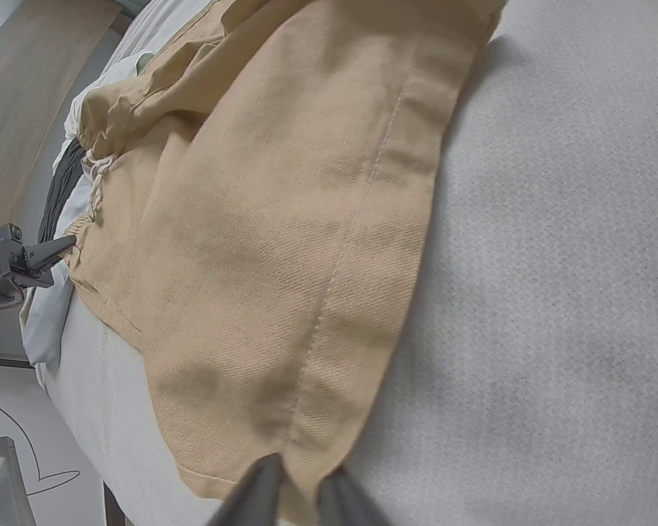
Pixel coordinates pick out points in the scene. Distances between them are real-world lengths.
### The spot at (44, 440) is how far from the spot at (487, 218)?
1.32 metres

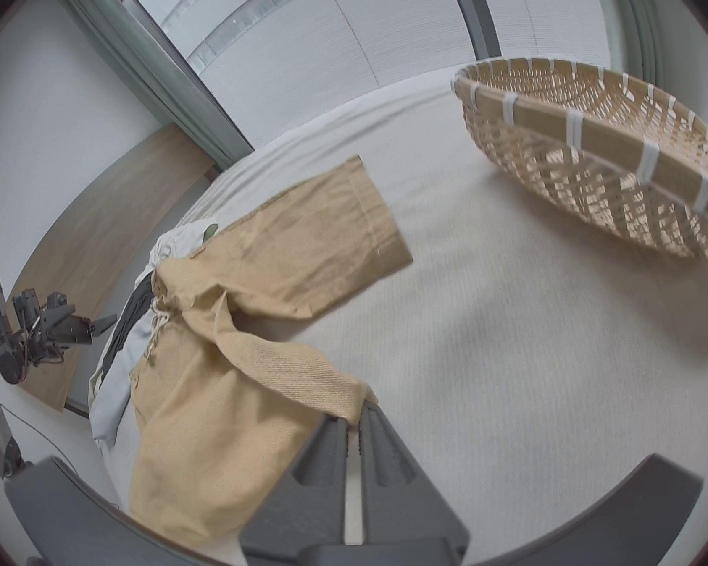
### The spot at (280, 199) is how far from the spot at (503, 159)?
0.32 metres

